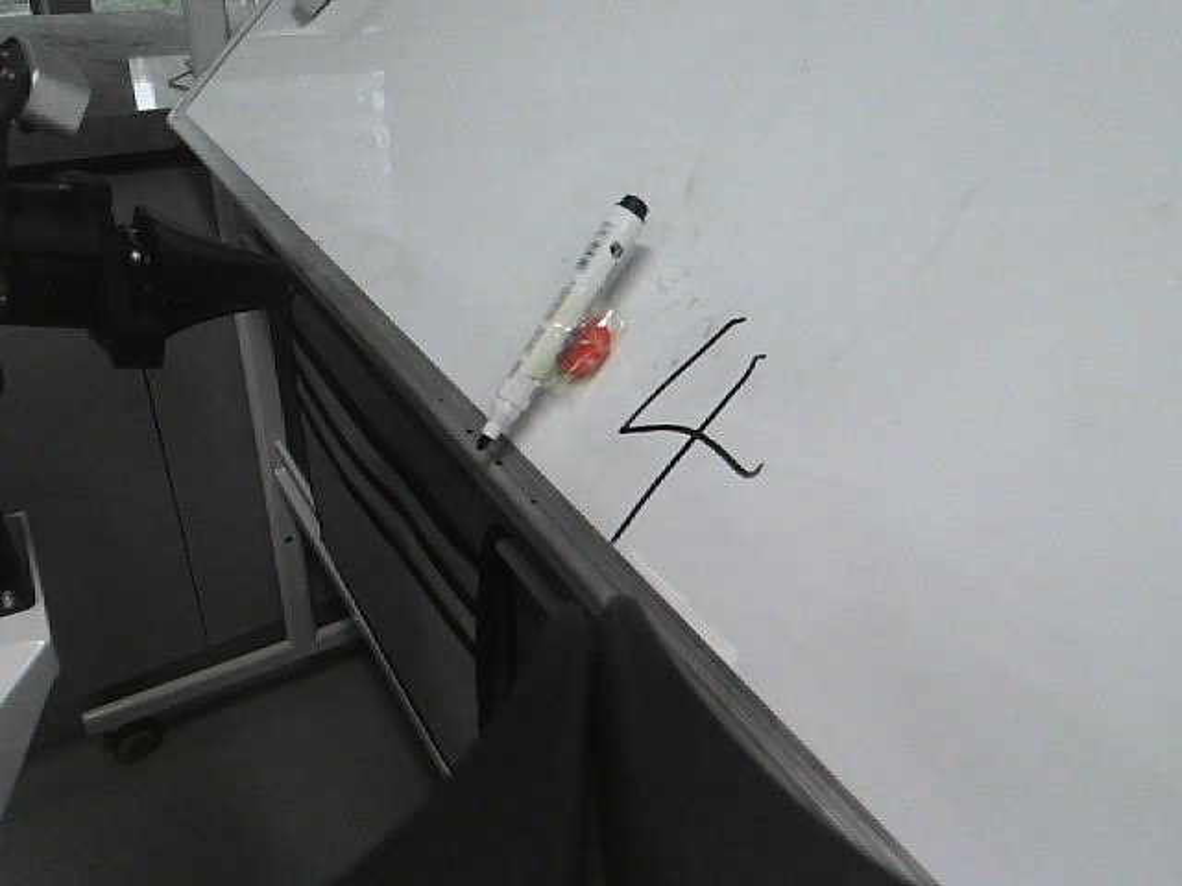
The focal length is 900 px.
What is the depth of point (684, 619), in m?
0.318
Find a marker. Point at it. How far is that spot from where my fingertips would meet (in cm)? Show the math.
Where the fingertips would meet: pixel (603, 669), depth ≈ 11.7 cm
Marker: pixel (610, 248), depth ≈ 38.8 cm
Forward = object depth - fingertip depth = 38.8 - 11.7 = 27.1 cm
Right of the fingertips ≈ 0.5 cm
Down from the fingertips ≈ -10.7 cm
Distance = √(forward² + right² + down²) = √(27.1² + 0.5² + (-10.7)²) = 29.1 cm
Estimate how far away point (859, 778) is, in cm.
26.4
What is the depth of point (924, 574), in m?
0.278
